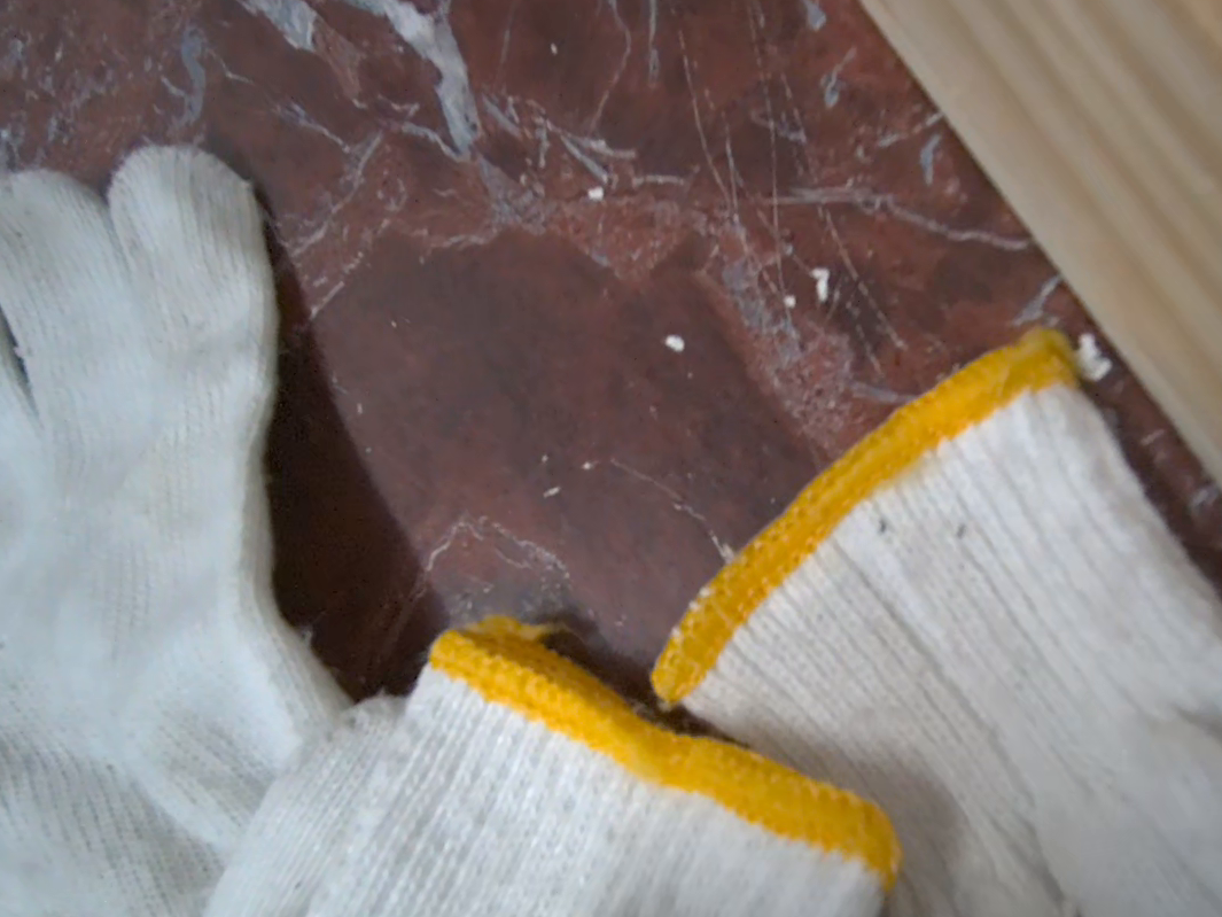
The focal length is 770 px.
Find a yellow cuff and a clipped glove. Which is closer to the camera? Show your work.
Yellow cuff: pixel (1021, 367), depth ~ 10.8 cm
Clipped glove: pixel (103, 688), depth ~ 13.5 cm
Comparison: 10.8 < 13.5
Answer: yellow cuff
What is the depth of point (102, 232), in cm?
15.6
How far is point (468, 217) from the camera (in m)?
0.143
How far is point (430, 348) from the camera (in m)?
0.142
